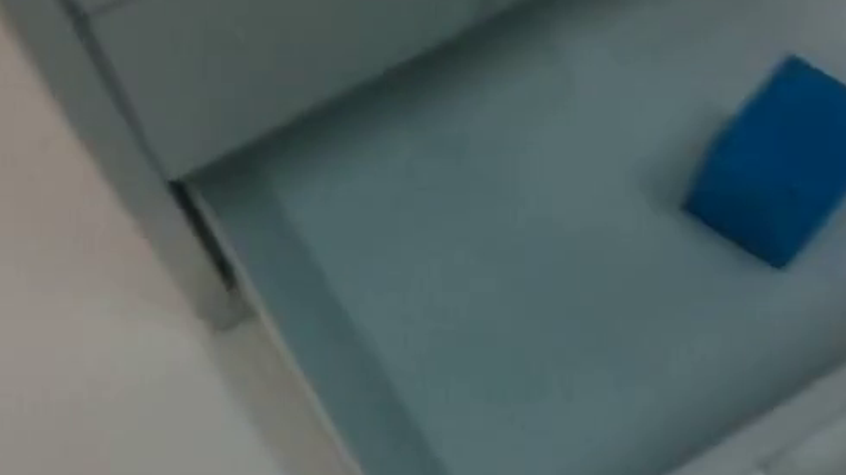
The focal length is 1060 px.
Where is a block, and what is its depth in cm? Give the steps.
Position in the image: (791, 158)
Edge pixels: (734, 119), (840, 202)
Apparent size = √((840 − 734)² + (202 − 119)²) = 135 px
Real size ≈ 4.9 cm
Depth = focal length × real size / apparent size = 1060 × 4.9 / 135 = 38.5 cm
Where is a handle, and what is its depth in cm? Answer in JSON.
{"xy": [841, 460], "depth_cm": 39.1}
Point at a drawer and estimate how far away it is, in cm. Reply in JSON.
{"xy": [347, 394], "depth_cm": 40.3}
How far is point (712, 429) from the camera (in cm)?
39.7
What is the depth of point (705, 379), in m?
0.405
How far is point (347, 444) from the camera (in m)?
0.396
